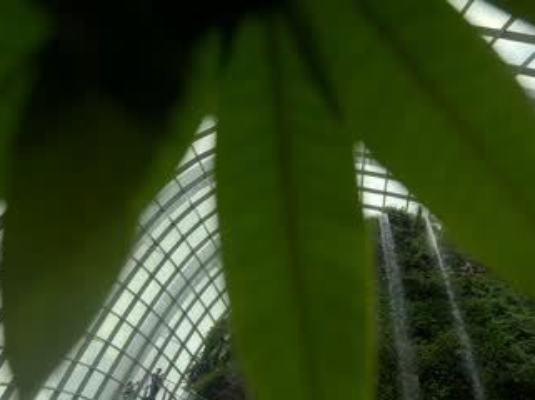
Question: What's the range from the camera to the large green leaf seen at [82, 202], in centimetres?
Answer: ~37.4 cm

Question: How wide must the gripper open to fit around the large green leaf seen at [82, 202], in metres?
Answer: ~0.048 m

